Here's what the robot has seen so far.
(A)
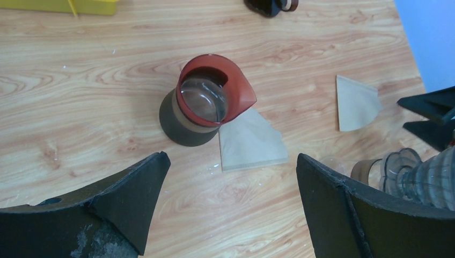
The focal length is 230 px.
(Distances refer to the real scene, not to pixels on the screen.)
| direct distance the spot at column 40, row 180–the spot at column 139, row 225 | 246 millimeters |
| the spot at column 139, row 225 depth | 108 millimeters |
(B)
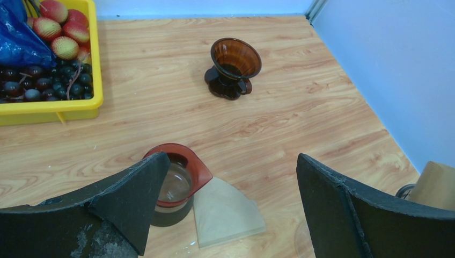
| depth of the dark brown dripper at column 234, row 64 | 514 millimeters |
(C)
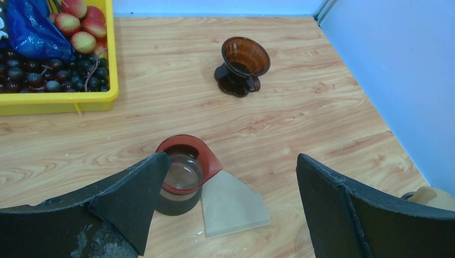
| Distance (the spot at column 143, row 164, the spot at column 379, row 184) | 578 millimeters |
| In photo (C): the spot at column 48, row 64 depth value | 370 millimeters |
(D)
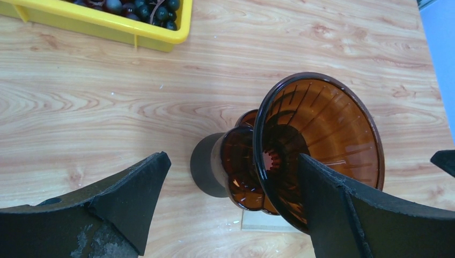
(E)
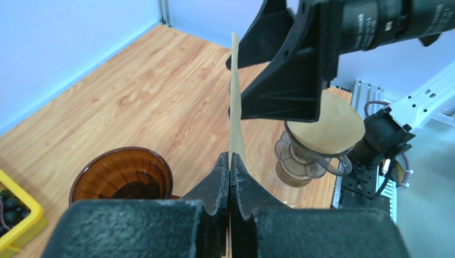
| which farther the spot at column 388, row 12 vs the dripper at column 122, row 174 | the dripper at column 122, row 174 |
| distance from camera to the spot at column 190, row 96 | 633 millimeters |
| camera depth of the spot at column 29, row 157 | 480 millimeters |
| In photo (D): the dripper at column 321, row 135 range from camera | 192 millimeters |
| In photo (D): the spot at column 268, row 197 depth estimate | 126 millimeters |
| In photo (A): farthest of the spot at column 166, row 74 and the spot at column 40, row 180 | the spot at column 166, row 74 |
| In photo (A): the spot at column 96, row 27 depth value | 323 millimeters |
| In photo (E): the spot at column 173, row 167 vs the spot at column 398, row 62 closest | the spot at column 173, row 167 |
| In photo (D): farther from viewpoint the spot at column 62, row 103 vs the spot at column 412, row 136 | the spot at column 412, row 136 |
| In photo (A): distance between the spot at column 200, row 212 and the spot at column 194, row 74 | 193 millimeters |
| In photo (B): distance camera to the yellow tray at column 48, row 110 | 324 millimeters |
